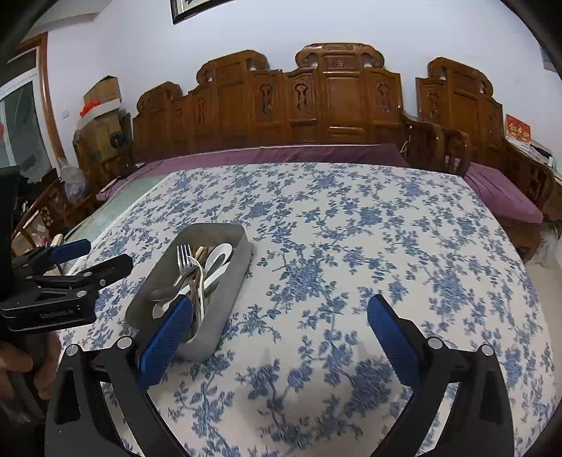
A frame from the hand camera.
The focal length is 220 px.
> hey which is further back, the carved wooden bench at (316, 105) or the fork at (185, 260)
the carved wooden bench
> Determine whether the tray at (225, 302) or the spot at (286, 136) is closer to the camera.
the tray at (225, 302)
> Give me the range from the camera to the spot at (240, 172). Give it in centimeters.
64.8 centimeters
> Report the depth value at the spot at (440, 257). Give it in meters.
0.290 meters
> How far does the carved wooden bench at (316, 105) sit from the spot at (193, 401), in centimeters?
134.6 centimeters
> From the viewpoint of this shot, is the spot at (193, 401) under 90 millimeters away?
no
